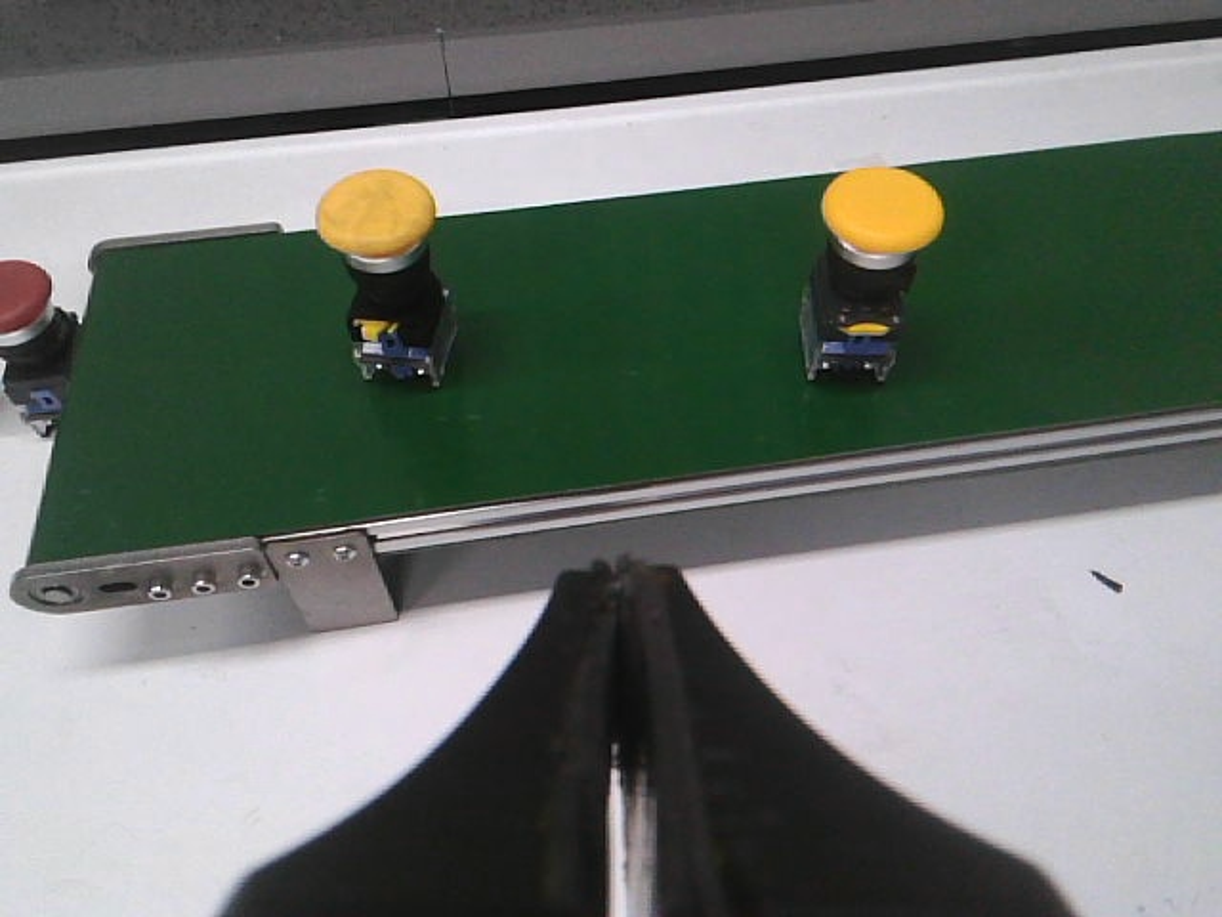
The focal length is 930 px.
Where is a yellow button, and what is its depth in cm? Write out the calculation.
Pixel: (379, 211)
Opposite edges: (317, 213), (434, 213)
Size in pixels = 434 - 317 = 117 px
Real size ≈ 3.6 cm
Distance from the camera = focal length · real size / size in pixels = 930 · 3.6 / 117 = 28.6 cm
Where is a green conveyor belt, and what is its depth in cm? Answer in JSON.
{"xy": [625, 352], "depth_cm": 36.3}
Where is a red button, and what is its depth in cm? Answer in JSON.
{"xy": [23, 281], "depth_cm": 37.5}
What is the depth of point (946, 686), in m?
0.357
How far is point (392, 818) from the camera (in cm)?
6.5
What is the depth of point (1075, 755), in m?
0.342
